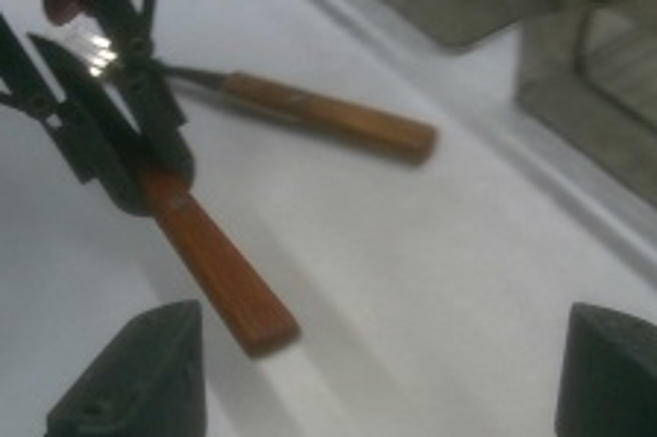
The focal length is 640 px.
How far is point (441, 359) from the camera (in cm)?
20.4
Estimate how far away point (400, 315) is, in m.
0.215
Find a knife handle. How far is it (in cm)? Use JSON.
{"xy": [262, 324], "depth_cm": 17.2}
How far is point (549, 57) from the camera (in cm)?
22.8
